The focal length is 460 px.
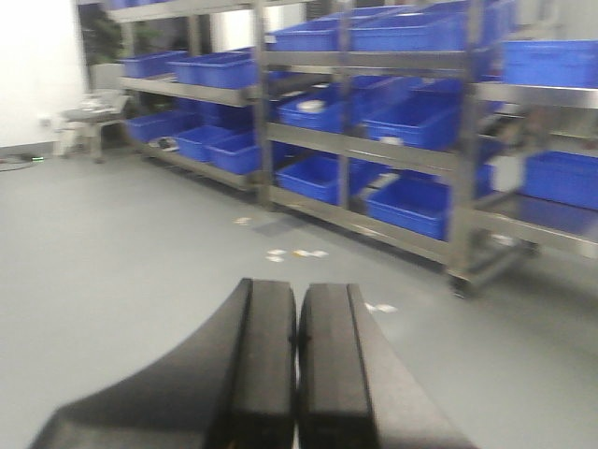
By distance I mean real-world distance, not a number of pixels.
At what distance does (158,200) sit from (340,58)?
5.291 ft

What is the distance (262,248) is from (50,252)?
113.2 cm

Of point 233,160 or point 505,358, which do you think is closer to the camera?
point 505,358

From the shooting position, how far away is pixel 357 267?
203.7 cm

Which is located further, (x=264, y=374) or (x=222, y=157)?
(x=222, y=157)

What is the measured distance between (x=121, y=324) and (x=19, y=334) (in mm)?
387

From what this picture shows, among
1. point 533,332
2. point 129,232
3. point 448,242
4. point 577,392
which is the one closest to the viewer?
point 577,392

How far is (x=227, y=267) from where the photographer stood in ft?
7.284

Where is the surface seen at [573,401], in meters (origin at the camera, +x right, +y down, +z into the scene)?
(0.830, 0.577, 1.347)

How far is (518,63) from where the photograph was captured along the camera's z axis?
160.9cm

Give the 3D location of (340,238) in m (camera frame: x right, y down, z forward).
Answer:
(0.269, 0.181, 2.365)

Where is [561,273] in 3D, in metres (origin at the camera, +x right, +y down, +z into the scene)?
(1.175, 0.301, 2.001)

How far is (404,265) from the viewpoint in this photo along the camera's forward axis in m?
2.058

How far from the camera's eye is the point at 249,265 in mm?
2215

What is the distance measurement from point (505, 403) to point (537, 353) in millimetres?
283

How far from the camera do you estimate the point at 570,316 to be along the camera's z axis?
1.691 meters

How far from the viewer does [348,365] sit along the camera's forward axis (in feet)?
0.269

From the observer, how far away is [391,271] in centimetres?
201.1

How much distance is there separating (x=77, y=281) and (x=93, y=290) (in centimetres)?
11.5

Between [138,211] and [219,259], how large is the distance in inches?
36.06

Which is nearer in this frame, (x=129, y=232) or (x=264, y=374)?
(x=264, y=374)

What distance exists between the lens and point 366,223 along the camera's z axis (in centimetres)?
217.8

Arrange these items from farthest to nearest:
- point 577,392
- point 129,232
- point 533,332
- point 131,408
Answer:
1. point 129,232
2. point 533,332
3. point 577,392
4. point 131,408
